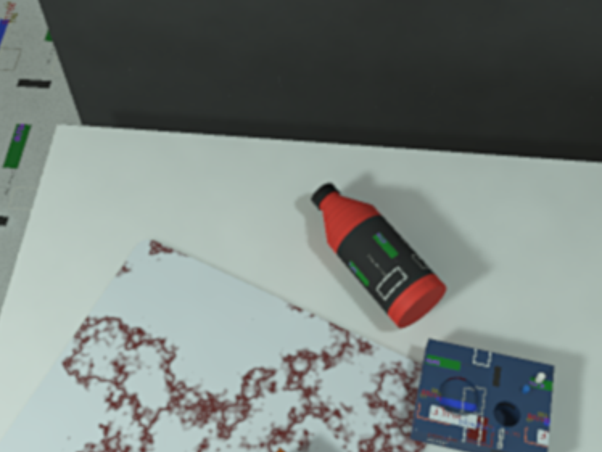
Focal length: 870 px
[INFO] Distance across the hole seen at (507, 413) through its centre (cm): 2.5 cm
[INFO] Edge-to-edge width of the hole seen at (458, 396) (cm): 3.8 cm
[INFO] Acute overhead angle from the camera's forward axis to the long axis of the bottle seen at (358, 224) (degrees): 36°
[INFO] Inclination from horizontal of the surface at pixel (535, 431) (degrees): 0°
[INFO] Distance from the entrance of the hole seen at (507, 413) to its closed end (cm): 2.5 cm
